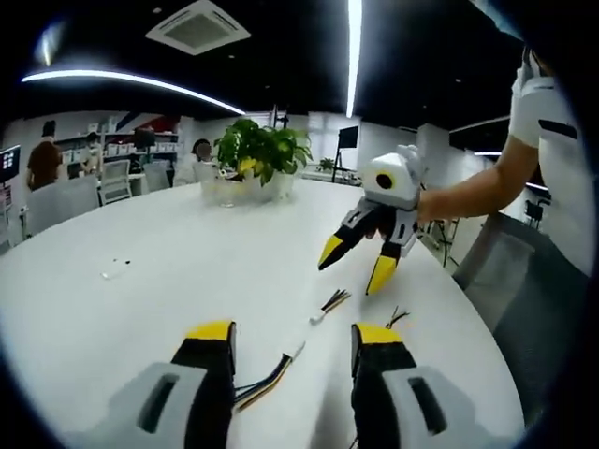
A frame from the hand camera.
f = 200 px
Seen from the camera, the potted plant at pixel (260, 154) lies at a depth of 632 millimetres.
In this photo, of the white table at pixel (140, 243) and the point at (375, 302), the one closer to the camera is the point at (375, 302).
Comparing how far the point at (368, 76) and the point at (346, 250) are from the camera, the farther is the point at (368, 76).
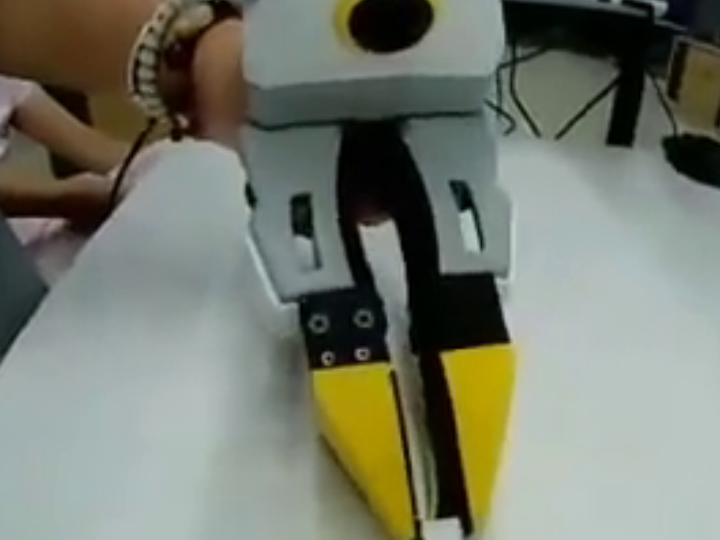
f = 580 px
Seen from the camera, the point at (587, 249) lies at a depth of 320 millimetres.
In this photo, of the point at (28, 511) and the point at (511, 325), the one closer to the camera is the point at (28, 511).
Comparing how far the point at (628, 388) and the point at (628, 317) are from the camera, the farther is the point at (628, 317).
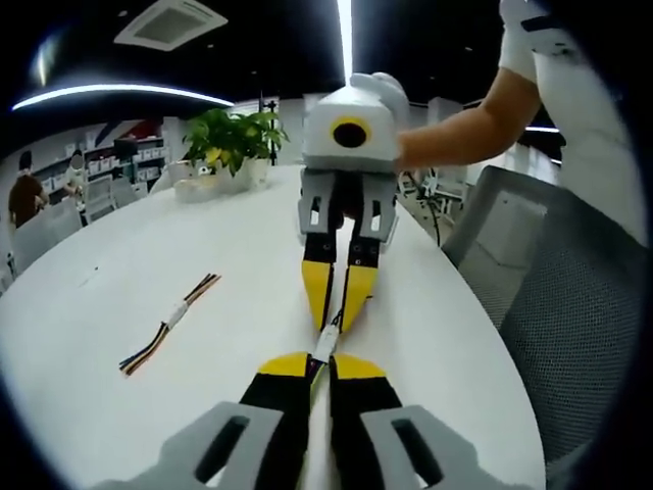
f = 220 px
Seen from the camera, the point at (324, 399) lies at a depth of 117 millimetres.
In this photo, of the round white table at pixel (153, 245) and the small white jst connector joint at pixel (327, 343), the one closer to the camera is the small white jst connector joint.
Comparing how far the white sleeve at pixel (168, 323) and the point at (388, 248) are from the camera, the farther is the point at (388, 248).
